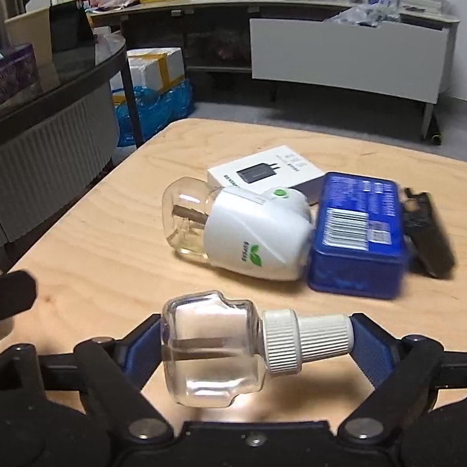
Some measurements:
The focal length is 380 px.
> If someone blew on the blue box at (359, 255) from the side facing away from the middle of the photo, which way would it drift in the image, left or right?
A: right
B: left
B
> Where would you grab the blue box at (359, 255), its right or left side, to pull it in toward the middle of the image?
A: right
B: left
B
